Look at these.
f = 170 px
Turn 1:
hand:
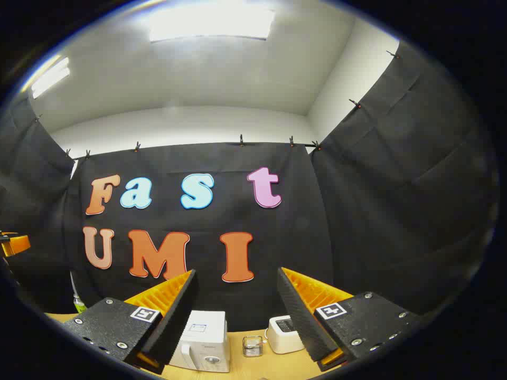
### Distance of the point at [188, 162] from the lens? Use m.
Estimated at 1.016 meters.

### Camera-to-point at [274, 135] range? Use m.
About 2.082 meters.

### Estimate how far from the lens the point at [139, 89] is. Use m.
Its depth is about 1.506 meters.

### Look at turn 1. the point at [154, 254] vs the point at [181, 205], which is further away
The point at [181, 205] sits farther back.

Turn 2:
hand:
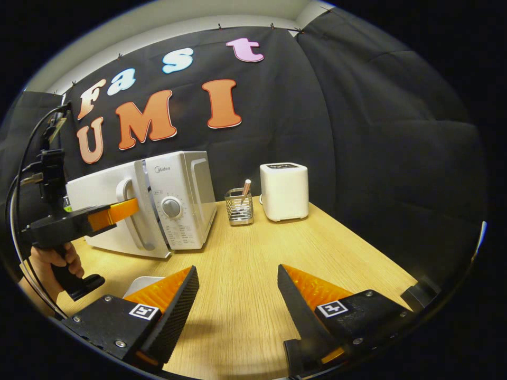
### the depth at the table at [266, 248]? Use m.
It's roughly 0.354 meters from the lens.

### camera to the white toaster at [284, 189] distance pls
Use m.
I'd estimate 0.455 meters.

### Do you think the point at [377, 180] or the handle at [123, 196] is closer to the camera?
The handle at [123, 196] is nearer the lens.

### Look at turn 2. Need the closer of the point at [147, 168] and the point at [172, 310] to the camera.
Going with the point at [172, 310].

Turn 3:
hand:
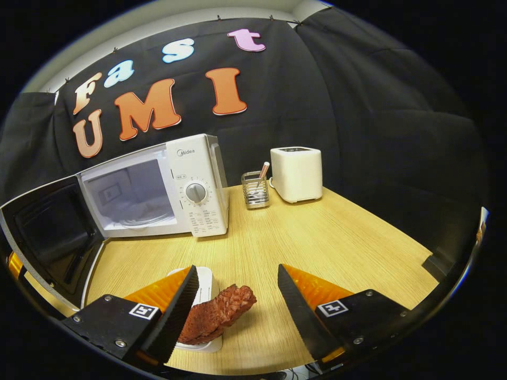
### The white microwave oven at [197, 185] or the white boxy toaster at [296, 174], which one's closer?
The nearer one is the white microwave oven.

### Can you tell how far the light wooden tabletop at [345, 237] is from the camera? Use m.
It's roughly 0.295 meters from the lens.

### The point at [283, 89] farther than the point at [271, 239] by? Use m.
Roughly 0.361 meters farther from the camera.

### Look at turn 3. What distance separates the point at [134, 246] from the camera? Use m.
I'd say 0.344 meters.

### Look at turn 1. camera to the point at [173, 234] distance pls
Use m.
0.771 meters.

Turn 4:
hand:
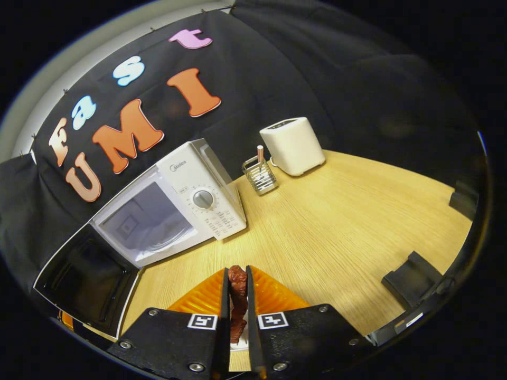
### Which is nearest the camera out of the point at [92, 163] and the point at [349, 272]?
The closer one is the point at [349, 272].

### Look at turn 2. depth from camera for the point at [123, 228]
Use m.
About 0.288 meters.

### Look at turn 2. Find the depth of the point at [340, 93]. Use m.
Its depth is about 0.648 meters.

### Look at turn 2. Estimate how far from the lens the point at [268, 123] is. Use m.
Roughly 0.754 meters.

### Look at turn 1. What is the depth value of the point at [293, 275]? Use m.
That's 0.135 meters.

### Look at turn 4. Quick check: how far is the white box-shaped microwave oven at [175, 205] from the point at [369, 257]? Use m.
Roughly 0.389 meters in a straight line.

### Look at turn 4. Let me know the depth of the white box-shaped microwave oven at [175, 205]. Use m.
Around 0.352 meters.

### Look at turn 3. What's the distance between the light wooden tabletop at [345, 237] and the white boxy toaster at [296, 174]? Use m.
It comes to 0.244 meters.

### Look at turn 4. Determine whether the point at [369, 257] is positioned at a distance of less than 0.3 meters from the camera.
yes

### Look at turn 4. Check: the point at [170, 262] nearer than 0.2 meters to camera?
no

